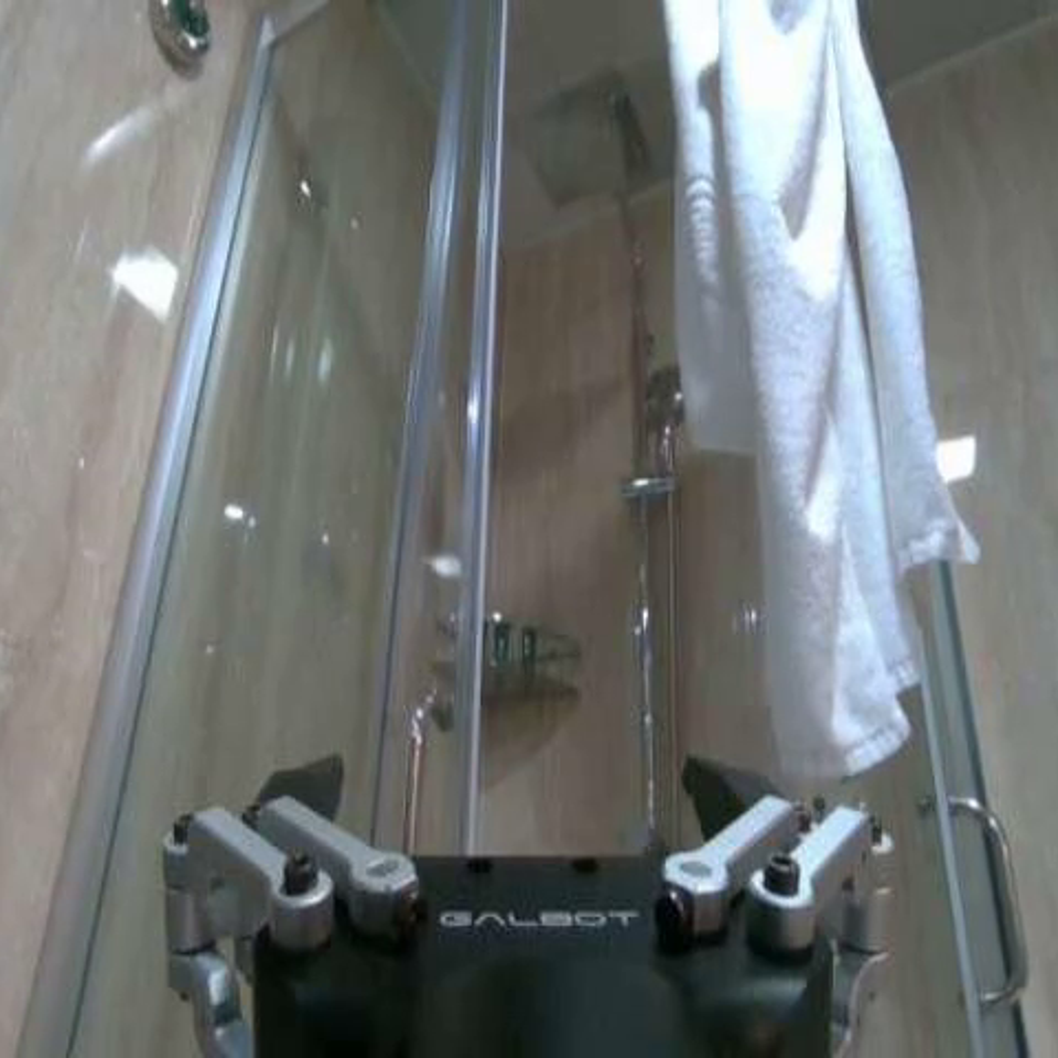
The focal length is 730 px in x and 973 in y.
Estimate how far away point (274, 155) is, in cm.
111.8
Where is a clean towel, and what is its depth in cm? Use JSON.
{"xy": [796, 270], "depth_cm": 63.6}
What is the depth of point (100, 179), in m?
0.901
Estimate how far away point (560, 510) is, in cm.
166.6
